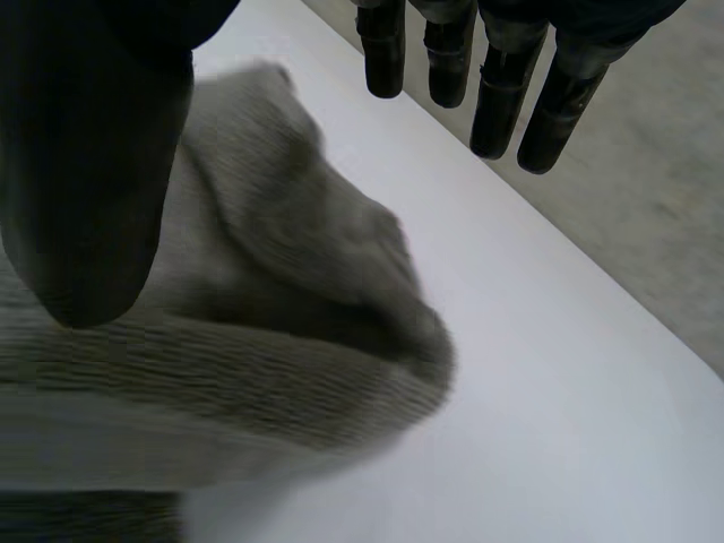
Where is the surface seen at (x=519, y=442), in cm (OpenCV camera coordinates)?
(12.8, 13.9, 35.2)

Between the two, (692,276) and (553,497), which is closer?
(553,497)

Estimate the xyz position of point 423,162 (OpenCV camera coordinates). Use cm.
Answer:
(7.8, -12.5, 53.0)

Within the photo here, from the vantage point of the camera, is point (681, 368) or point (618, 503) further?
point (681, 368)

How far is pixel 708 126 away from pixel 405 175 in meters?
0.373

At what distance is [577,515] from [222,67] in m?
0.488

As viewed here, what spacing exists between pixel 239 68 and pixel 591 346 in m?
0.461

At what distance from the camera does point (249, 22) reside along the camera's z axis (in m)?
0.534

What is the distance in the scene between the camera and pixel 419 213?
0.444m

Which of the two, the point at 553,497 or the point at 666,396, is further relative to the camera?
the point at 666,396

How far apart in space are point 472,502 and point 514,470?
5.4 cm

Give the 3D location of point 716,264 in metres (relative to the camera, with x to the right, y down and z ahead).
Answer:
(0.459, -0.005, 0.564)

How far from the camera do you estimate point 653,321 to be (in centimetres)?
60.5

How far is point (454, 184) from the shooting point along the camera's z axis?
0.534 metres

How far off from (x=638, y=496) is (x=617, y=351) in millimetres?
165

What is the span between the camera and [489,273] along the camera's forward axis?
1.457 feet

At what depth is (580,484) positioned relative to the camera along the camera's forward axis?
0.358 m

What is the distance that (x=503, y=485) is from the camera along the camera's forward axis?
0.321 m

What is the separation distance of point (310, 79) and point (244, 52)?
8.0 cm

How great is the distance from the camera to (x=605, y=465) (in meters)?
0.385

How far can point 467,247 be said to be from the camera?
1.487 feet

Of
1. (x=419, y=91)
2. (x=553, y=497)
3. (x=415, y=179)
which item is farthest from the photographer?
(x=419, y=91)

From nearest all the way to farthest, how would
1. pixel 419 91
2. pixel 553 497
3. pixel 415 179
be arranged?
1. pixel 553 497
2. pixel 415 179
3. pixel 419 91
